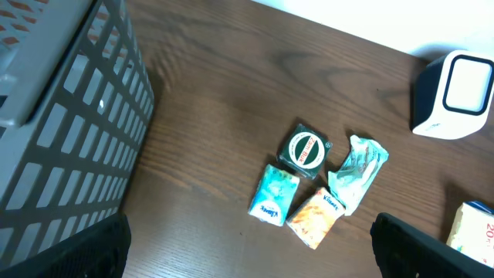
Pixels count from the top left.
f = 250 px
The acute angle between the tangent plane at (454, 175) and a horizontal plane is 0°.
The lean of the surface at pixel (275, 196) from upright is 89°.
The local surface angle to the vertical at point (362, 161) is 38°.
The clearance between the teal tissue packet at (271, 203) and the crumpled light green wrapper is 1.9 inches.
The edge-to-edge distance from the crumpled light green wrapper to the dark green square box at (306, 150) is 0.5 inches.
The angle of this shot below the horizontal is 76°.
